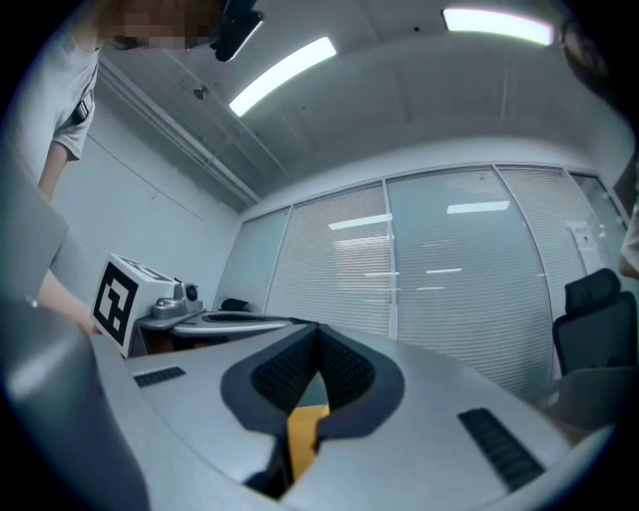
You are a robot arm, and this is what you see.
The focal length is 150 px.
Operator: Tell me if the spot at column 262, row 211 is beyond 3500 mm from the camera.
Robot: No.
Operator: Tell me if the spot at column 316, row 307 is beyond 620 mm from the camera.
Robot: Yes.
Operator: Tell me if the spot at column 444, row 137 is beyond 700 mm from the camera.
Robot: Yes.
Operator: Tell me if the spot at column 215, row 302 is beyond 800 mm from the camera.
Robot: Yes.
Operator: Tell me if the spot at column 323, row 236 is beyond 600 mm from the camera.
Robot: Yes.
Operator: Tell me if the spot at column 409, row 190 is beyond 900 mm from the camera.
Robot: Yes.
